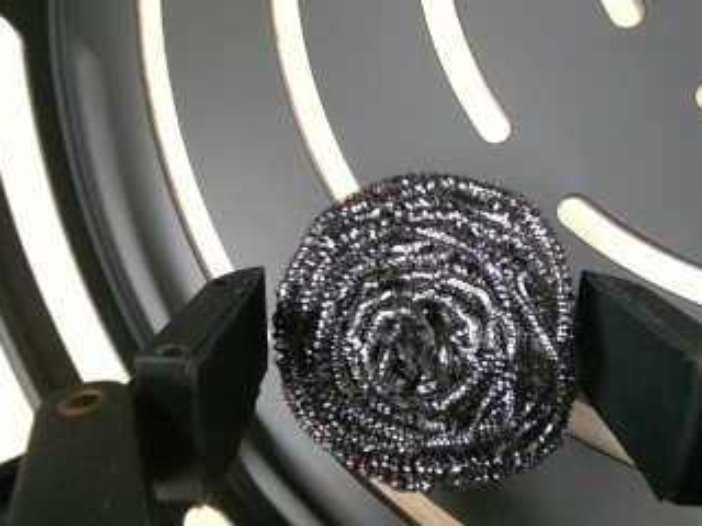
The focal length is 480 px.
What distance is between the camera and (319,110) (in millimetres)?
128

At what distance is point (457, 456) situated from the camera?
0.253 ft

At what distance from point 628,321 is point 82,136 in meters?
0.15

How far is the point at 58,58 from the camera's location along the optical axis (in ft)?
0.47

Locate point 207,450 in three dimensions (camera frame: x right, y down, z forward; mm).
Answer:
(-19, 25, 65)

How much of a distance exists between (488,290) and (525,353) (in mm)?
12

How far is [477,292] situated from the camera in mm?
72

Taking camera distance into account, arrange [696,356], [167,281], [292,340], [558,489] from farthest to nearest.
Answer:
[167,281]
[558,489]
[292,340]
[696,356]

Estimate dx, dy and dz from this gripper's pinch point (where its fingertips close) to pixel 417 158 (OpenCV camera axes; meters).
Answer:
(0.003, -0.033, 0.010)

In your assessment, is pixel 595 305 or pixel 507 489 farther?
pixel 507 489

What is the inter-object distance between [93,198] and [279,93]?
6.3cm

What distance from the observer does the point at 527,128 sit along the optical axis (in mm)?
116

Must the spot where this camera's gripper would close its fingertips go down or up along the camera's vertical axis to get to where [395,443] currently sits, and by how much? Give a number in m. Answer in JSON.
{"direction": "down", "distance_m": 0.023}

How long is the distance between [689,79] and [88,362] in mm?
175

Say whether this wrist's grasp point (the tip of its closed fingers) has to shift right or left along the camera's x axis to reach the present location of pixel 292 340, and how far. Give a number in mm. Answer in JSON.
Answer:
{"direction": "left", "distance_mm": 24}

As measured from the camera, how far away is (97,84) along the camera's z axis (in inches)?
5.58

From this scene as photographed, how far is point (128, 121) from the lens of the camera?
140 millimetres

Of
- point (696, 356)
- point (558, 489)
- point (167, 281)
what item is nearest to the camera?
point (696, 356)

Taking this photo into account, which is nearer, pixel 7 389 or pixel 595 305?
pixel 595 305

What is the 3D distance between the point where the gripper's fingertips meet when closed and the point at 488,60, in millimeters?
62

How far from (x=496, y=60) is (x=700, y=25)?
47 millimetres

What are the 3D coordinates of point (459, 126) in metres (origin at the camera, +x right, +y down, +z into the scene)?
(0.028, -0.035, 0.120)

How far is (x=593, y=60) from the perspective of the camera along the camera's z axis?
0.11m

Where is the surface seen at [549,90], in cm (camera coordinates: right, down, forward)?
(4.9, -4.3, 11.5)

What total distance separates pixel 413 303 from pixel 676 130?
85 mm

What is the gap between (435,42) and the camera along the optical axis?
0.12 meters

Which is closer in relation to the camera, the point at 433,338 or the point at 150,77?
the point at 433,338
